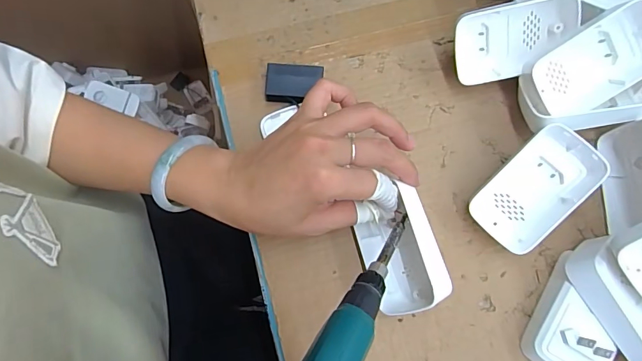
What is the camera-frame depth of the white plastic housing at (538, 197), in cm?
32.5
